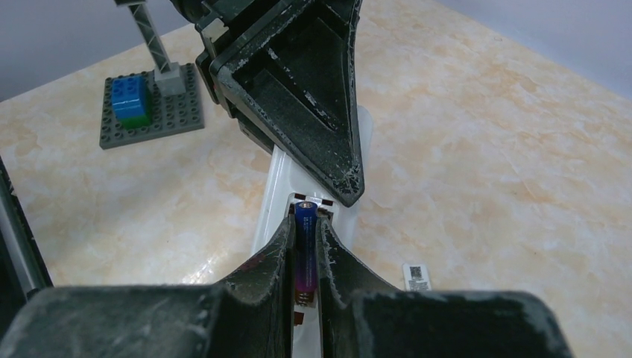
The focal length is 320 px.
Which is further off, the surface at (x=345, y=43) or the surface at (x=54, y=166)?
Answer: surface at (x=54, y=166)
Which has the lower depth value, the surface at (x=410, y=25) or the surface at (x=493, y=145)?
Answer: surface at (x=493, y=145)
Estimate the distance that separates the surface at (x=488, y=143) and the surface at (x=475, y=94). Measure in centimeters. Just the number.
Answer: 9.1
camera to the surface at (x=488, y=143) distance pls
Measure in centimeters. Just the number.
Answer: 40.9
